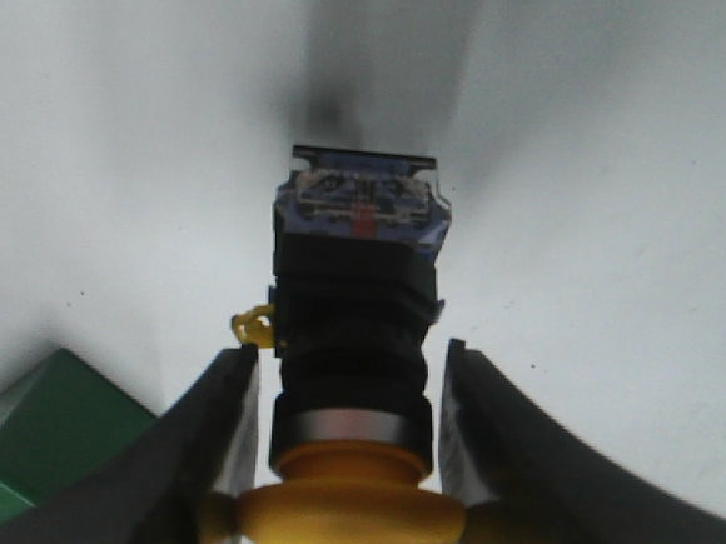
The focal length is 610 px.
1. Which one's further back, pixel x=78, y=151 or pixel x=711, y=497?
The farther one is pixel x=711, y=497.
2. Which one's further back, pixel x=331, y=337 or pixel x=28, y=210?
The farther one is pixel x=28, y=210.
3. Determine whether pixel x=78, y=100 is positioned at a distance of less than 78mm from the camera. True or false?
false
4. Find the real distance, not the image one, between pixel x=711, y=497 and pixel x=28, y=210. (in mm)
It's about 246mm.
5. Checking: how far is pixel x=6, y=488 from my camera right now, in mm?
182mm.
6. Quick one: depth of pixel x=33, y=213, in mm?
Roughly 190mm.
